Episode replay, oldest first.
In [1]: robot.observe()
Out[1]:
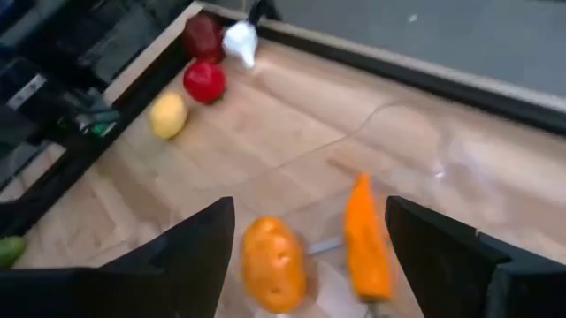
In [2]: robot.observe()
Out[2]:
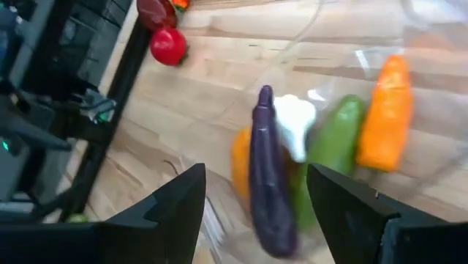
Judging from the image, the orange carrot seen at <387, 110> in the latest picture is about 11.8 centimeters long.
